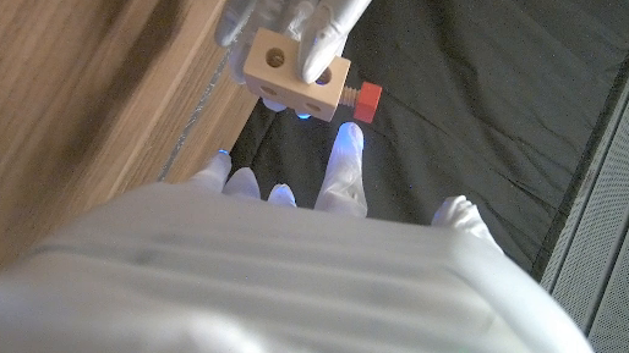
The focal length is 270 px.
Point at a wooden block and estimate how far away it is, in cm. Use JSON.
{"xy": [275, 83], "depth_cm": 18.3}
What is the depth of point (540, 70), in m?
0.717
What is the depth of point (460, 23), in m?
0.707
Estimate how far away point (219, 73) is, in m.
0.387
